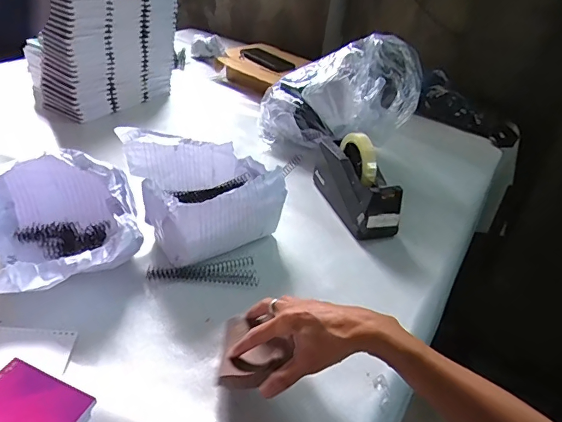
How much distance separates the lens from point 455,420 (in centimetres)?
38.1

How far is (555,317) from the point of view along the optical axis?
140.8cm

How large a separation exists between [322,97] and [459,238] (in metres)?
0.39

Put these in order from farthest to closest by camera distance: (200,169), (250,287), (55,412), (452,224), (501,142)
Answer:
1. (501,142)
2. (452,224)
3. (200,169)
4. (250,287)
5. (55,412)

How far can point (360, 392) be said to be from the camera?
0.49 m

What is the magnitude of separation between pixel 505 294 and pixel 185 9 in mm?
1743

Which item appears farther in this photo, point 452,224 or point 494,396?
point 452,224

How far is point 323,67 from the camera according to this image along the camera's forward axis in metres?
0.93

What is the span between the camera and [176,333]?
0.53m

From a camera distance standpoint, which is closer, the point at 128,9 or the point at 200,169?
the point at 200,169

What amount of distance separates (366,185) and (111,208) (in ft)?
1.31

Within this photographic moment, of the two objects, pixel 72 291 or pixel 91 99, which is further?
pixel 91 99

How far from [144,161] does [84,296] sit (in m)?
0.22

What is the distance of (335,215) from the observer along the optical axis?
2.547 ft

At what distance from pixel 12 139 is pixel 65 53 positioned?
0.689 ft

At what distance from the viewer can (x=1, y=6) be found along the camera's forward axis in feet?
4.51

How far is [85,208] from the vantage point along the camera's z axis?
66.3 cm

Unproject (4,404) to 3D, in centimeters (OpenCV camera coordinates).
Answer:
(-19.8, 13.8, 31.0)

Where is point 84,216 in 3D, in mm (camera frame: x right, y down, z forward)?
(-301, 9, 665)

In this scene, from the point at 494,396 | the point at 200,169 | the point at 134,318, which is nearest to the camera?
the point at 494,396

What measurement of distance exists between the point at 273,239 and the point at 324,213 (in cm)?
13.0

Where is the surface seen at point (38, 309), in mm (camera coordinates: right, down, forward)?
(-298, 120, 532)

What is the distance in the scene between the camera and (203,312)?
22.08 inches
